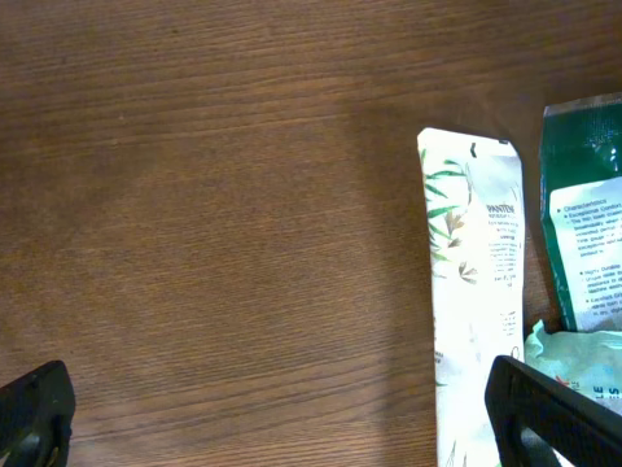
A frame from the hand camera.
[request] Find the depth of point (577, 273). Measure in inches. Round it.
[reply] Its depth is about 9 in.
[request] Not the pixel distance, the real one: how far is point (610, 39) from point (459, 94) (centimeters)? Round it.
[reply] That's roughly 9 cm.
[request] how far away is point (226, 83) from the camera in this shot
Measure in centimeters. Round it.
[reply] Its depth is about 24 cm.
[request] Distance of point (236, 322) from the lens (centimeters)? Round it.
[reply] The camera is 23 cm from point (236, 322).
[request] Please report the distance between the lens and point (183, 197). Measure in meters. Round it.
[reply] It's 0.24 m away.
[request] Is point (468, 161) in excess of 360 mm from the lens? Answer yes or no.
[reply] No.
